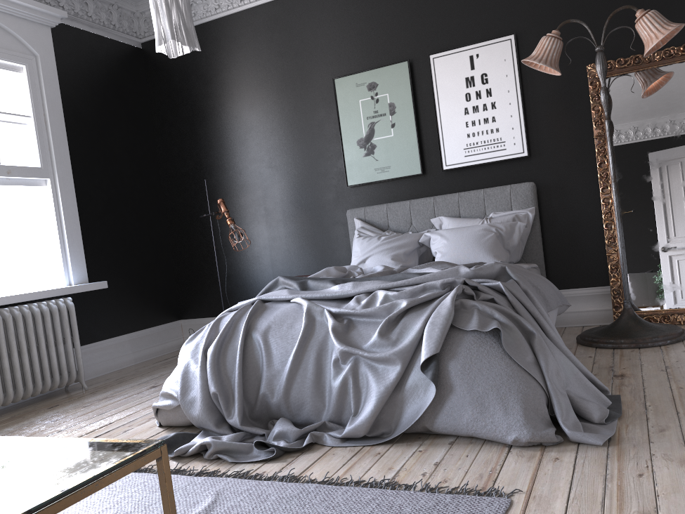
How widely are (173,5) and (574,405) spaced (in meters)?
2.51

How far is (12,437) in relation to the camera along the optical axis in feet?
5.93

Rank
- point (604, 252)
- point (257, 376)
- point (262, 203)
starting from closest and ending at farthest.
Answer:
point (257, 376) < point (604, 252) < point (262, 203)

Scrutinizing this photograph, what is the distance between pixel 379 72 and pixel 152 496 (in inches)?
175

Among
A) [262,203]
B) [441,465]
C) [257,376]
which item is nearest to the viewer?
[441,465]

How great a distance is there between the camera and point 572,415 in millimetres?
2831

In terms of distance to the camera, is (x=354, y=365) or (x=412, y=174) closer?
(x=354, y=365)

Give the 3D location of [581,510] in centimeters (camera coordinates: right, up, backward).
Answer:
(81, -86, -210)

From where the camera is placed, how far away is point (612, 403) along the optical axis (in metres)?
3.15

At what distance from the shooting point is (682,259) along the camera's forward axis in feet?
16.2

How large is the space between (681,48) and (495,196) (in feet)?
5.91

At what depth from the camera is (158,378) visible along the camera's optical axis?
5517mm

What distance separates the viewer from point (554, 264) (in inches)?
216

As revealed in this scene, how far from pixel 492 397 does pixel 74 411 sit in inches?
129

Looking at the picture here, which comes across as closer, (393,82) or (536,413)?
(536,413)

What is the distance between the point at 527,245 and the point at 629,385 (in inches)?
83.1

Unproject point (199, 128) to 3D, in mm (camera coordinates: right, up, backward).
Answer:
(-1584, 1423, -6906)

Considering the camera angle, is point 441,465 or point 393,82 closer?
point 441,465

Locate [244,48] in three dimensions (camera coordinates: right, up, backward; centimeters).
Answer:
(-103, 219, -659)

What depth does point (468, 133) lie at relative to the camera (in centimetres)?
566

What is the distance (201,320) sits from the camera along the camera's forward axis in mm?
7095

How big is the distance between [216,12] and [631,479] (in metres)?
6.05

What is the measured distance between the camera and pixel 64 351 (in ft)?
17.2
